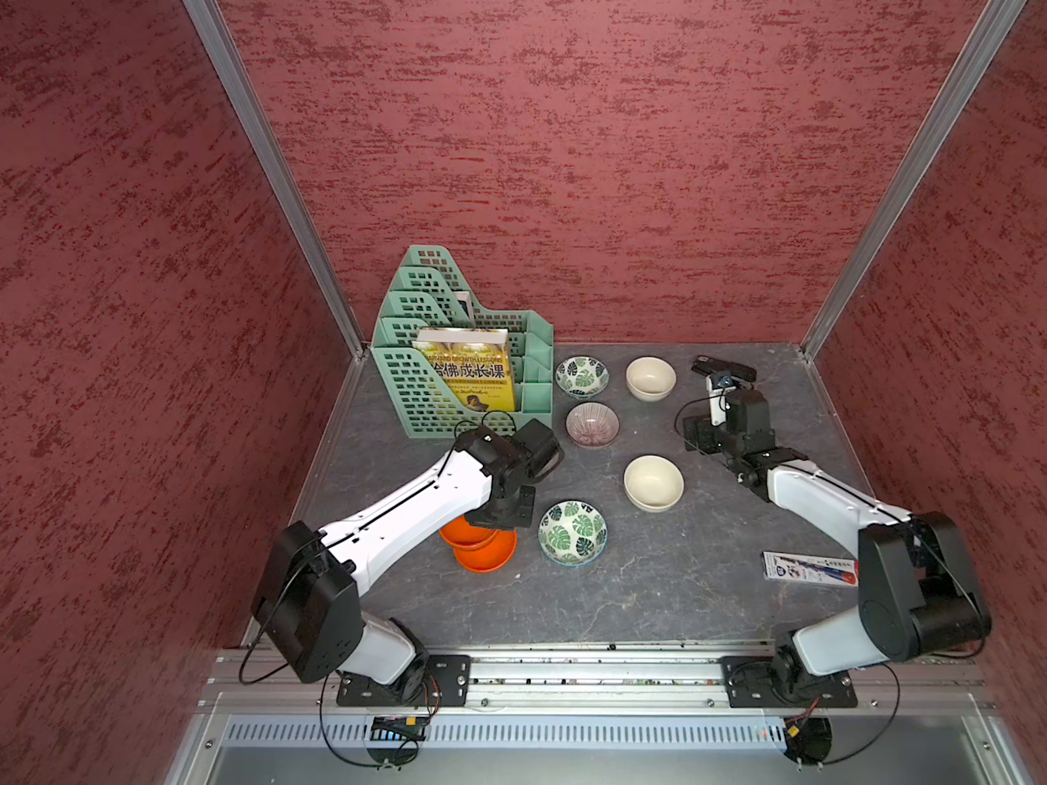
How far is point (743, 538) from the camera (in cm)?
91.2
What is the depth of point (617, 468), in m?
1.004
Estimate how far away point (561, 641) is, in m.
0.795
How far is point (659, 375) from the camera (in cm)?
112.8
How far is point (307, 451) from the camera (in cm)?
104.3
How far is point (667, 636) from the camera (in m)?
0.803
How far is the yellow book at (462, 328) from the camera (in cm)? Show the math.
Endpoints: (417, 329), (506, 327)
Real span ≈ 16.7 cm
Span in pixels = √((506 − 417)² + (329 − 327)²) = 89 px
Focal length ≈ 470 px
Depth = focal length × real span ÷ span in pixels = 470 × 16.7 ÷ 89 = 88.2 cm
